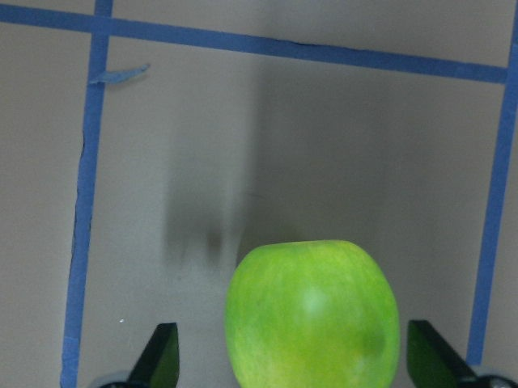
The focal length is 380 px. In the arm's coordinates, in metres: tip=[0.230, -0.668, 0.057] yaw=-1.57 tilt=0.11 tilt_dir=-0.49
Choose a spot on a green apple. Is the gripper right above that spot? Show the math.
Green apple: pixel (312, 321)
Where the gripper would land: (290, 329)
Offset right in the image ≈ 0.007 m
Offset up in the image ≈ 0.009 m
Image right, in the arm's axes = (cos(yaw), sin(yaw)) = (cos(-1.57), sin(-1.57)) = (0.001, -1.000)
Image up, in the arm's axes = (-sin(yaw), cos(yaw)) = (1.000, 0.001)
Move = offset right × image right + offset up × image up = 0.007 × (0.001, -1.000) + 0.009 × (1.000, 0.001) = (0.009, -0.007) m
Target = tip + move = (0.230, -0.668) + (0.009, -0.007) = (0.239, -0.675) m
Distance to move = √(0.009² + (-0.007)²) = 0.011 m
Lined up (within 0.02 m)? 0.011 < 0.02, so yes
